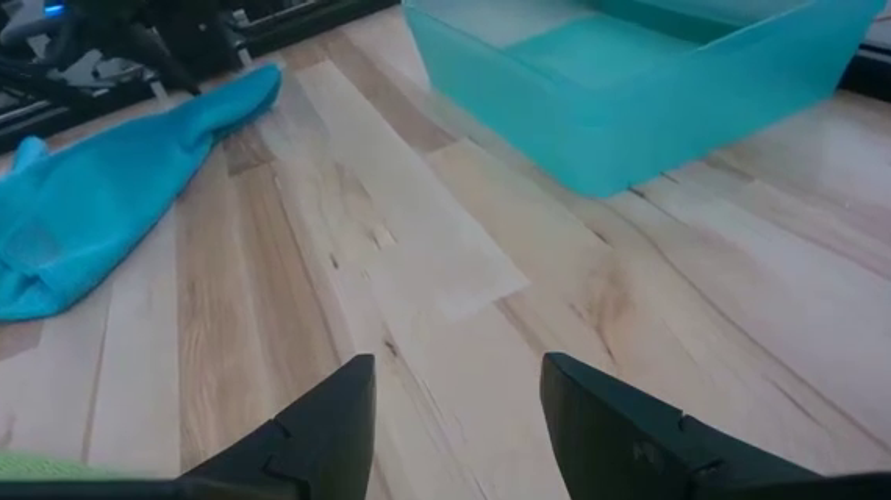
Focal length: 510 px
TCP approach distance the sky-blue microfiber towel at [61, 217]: 24.4 centimetres
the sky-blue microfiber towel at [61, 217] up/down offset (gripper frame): down: 2.3 centimetres
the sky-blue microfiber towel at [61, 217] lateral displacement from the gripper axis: left: 25.1 centimetres
